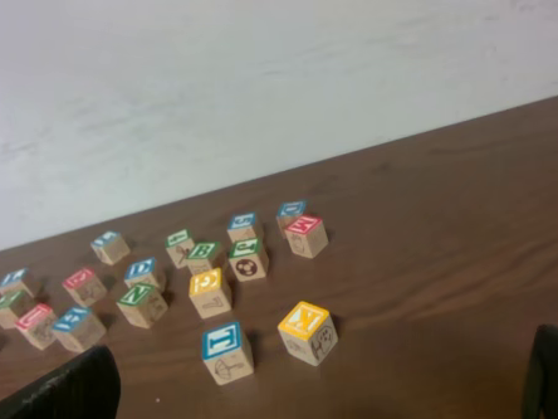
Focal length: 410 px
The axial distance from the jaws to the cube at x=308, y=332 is 16.0 centimetres.
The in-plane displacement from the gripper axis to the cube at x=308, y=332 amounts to 0.3 centimetres left and 11.9 centimetres down.
